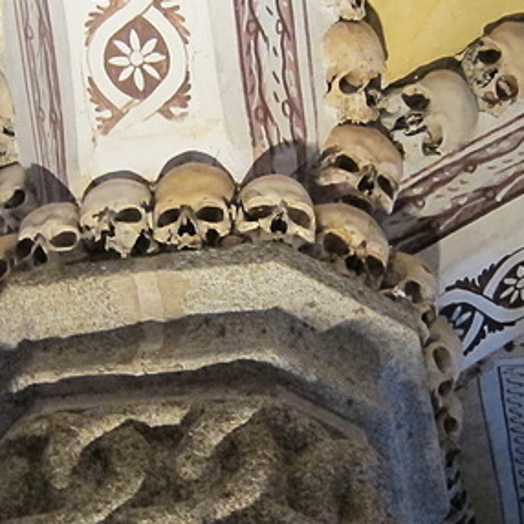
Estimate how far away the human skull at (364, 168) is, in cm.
329.1
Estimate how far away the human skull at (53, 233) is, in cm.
314.8
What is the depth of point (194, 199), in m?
3.133
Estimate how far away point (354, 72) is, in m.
3.355
